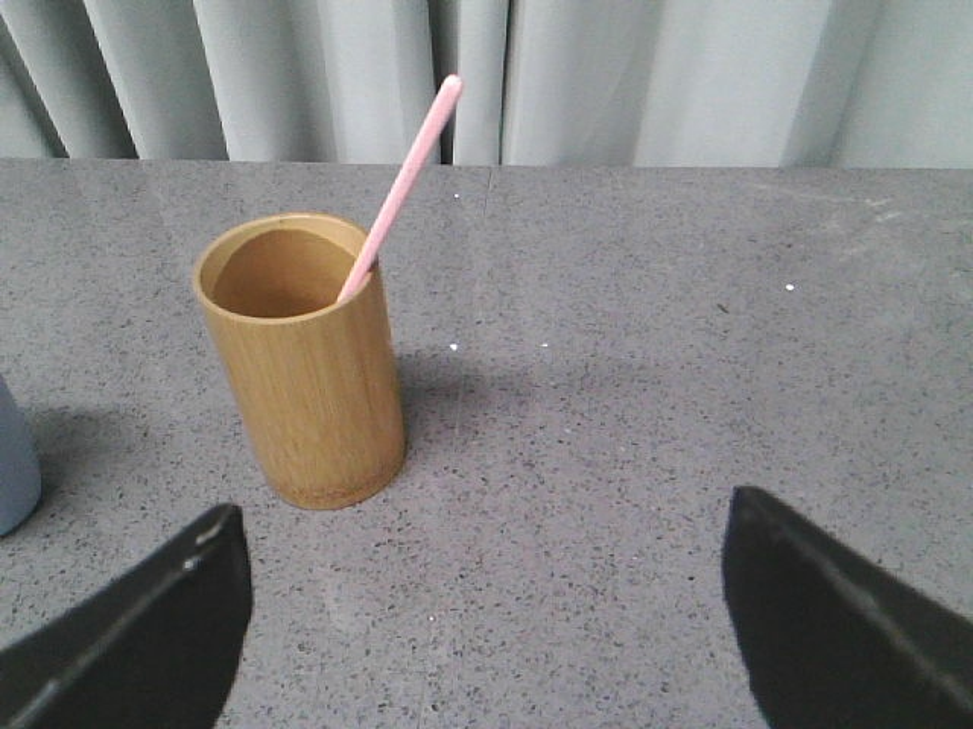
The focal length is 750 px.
How wide must the gripper open to fit around the yellow-brown bamboo holder at (306,366)?
approximately 7.3 cm
distance from the yellow-brown bamboo holder at (306,366) to the pale pink chopstick at (403,189)?
approximately 8.4 cm
Could you tell me how long the yellow-brown bamboo holder at (306,366) is in the real world?
approximately 14.6 cm
